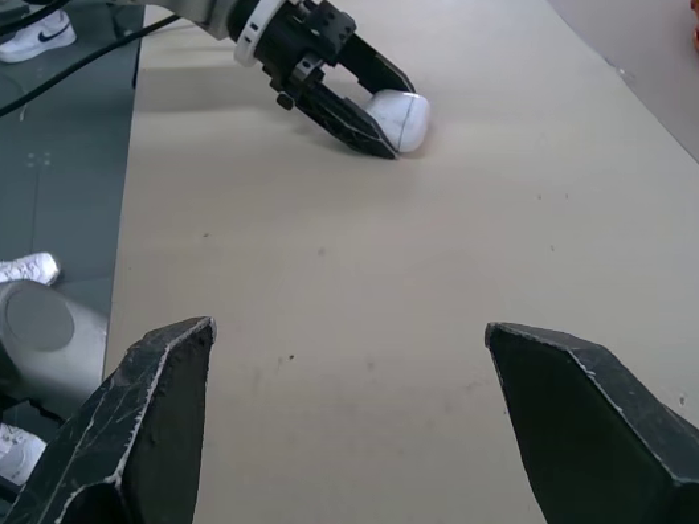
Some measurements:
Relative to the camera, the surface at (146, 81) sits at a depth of 38.9 cm.
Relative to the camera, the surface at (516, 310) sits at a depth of 26.9 cm.
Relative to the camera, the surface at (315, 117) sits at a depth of 34.4 cm.
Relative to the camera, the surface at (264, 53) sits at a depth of 33.3 cm.
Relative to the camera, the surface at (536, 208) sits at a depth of 31.7 cm.
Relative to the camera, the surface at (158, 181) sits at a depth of 32.4 cm.
